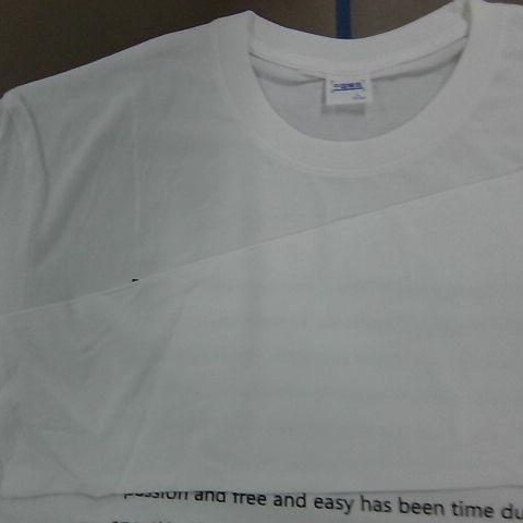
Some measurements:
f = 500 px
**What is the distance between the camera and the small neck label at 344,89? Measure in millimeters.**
348

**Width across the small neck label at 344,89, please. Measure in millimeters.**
19

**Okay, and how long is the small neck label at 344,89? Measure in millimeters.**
31

